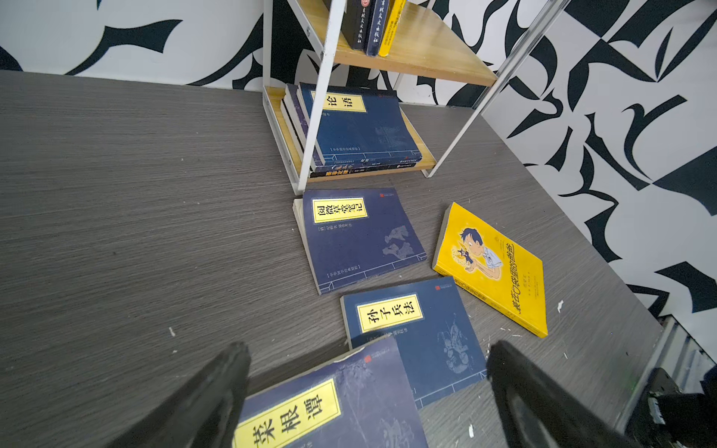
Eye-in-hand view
<question>Which would be the incorrect pick if the instruction was 'take the one on the left in this view', the yellow book at column 491, row 266 or the navy book at column 359, row 238?</question>
<answer>the yellow book</answer>
<question>Going to the yellow book at column 491, row 266 and then back again, does the gripper move leftward first, in the camera's view?</question>
<answer>no</answer>
